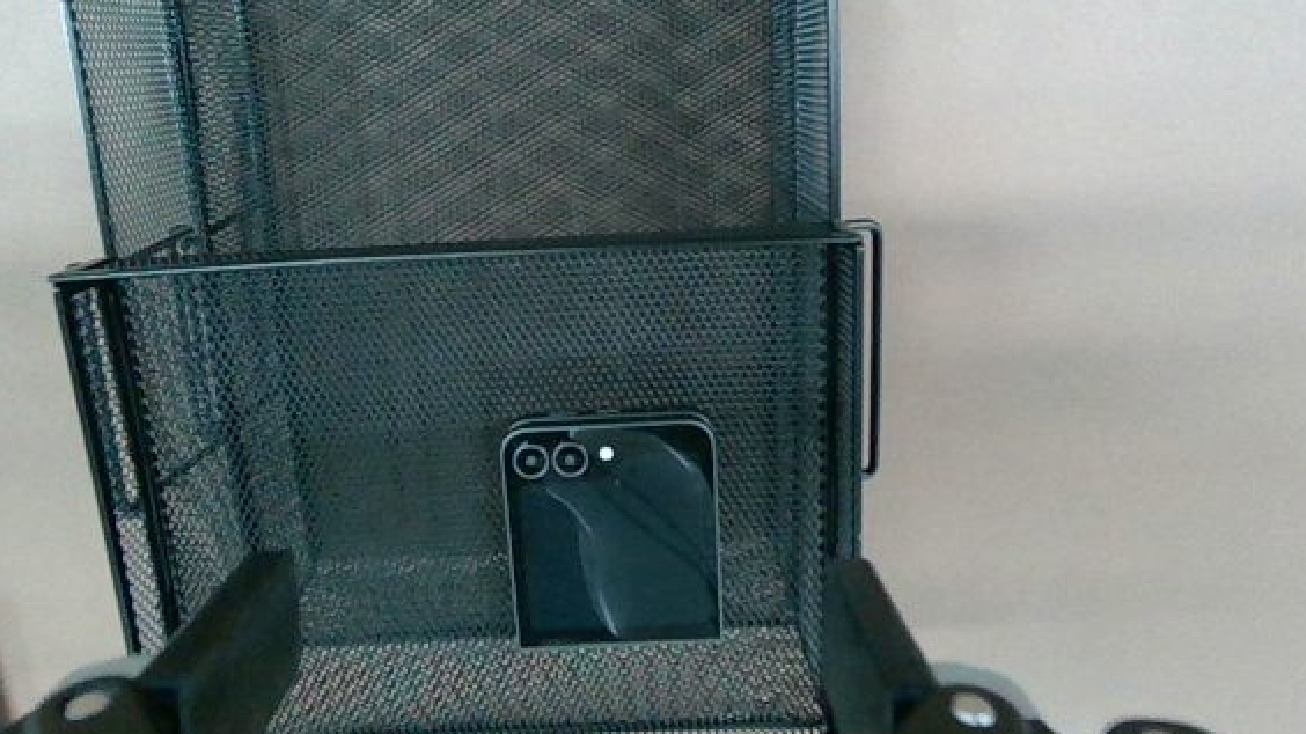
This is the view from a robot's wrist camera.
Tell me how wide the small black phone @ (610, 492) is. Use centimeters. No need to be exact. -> Roughly 7cm
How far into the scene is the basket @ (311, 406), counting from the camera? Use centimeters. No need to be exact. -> Roughly 43cm
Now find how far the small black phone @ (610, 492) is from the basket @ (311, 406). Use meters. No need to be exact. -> Roughly 0.20m
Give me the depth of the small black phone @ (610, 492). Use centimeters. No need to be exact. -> Roughly 30cm
